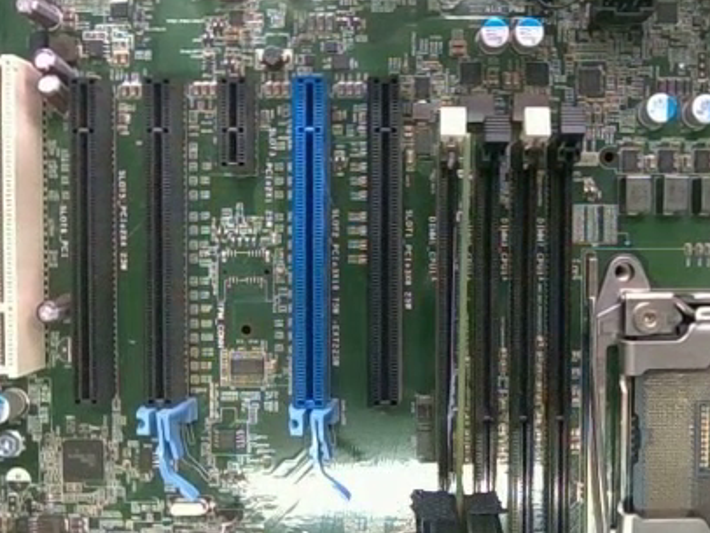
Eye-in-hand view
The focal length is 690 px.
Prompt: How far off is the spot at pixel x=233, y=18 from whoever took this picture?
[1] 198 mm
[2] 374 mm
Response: [1]

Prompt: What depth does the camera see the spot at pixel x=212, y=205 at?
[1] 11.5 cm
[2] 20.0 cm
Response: [2]

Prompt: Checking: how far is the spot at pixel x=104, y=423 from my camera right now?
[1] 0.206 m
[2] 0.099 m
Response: [1]

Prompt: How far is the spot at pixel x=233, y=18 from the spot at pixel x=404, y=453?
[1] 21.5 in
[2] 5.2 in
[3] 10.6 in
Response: [2]

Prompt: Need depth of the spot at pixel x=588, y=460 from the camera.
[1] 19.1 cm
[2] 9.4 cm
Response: [1]

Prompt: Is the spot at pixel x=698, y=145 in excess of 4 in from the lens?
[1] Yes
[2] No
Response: [1]

